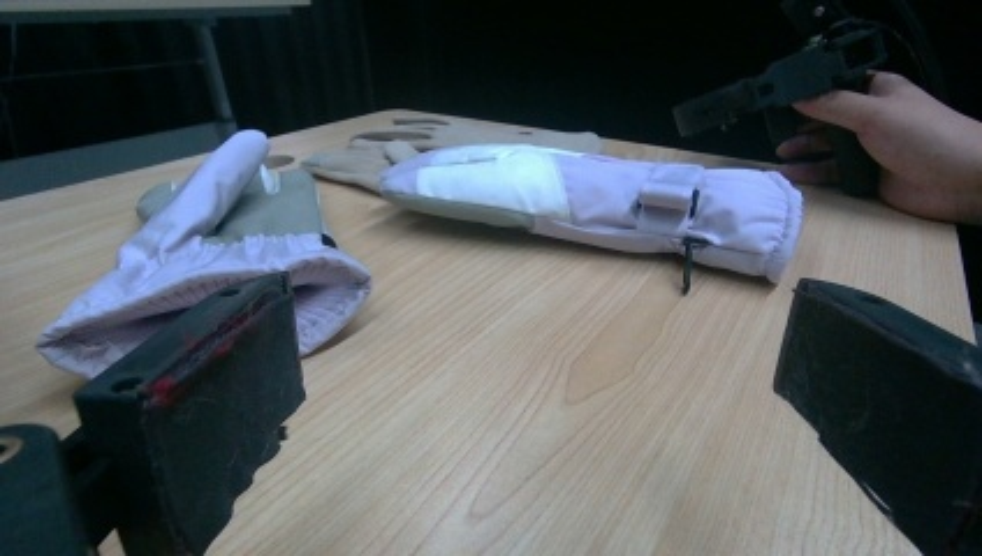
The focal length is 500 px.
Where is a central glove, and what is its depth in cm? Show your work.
Location: (716, 216)
Endpoints: (417, 156), (797, 231)
Apparent size = sqrt((797 - 417)^2 + (231 - 156)^2) = 387 px
True size ≈ 22.3 cm
Distance from the camera = focal length * true size / apparent size = 500 * 22.3 / 387 = 28.8 cm
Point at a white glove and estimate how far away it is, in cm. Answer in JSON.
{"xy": [232, 221], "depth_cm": 29.2}
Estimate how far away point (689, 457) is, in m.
0.17
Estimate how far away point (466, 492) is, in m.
0.16
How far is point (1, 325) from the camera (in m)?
0.24
